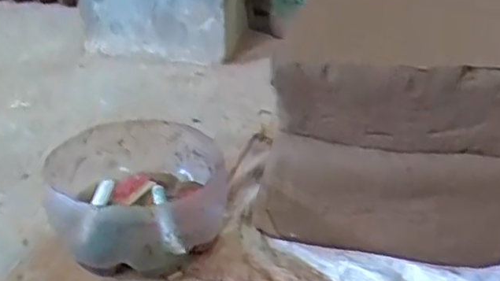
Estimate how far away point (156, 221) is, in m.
0.794
